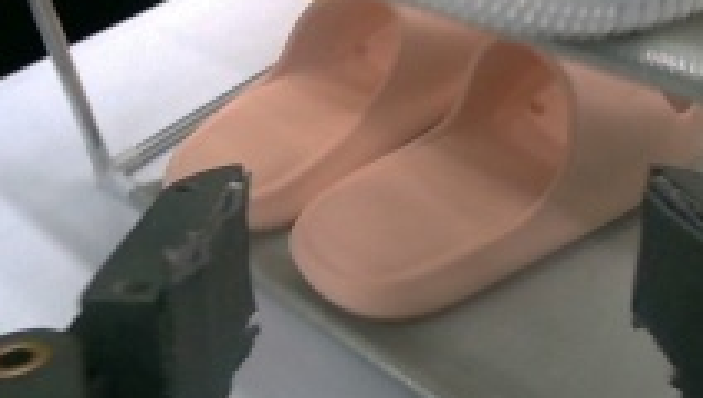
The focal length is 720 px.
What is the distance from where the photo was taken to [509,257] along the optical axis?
0.332 m

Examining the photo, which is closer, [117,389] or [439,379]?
[117,389]

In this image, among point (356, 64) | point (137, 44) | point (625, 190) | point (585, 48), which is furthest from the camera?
point (137, 44)

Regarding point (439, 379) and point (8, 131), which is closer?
point (439, 379)

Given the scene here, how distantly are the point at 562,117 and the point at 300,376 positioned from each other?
205mm

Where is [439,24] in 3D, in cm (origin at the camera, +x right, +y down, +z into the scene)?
(5.0, -9.9, 40.6)

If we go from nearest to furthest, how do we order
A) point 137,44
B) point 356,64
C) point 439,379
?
point 439,379, point 356,64, point 137,44

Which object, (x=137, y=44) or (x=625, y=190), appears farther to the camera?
(x=137, y=44)

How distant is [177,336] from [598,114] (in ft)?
0.971

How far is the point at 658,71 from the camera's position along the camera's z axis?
5.72 inches

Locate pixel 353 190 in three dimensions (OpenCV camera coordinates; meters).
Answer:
(0.001, -0.004, 0.358)

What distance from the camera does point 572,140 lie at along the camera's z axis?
32.9 cm

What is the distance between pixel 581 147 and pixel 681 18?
182 mm

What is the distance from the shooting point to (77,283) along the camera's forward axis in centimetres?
37.6

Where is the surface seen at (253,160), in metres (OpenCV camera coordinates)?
(-0.051, -0.020, 0.382)

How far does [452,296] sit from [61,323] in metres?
0.189

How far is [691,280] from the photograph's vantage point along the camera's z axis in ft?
0.293

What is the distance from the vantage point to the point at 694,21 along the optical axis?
0.154 m

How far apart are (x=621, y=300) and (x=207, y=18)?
0.394 m

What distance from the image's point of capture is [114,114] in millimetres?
486

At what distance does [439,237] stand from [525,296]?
0.050m

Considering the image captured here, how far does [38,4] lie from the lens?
365 mm

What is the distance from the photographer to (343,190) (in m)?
0.359
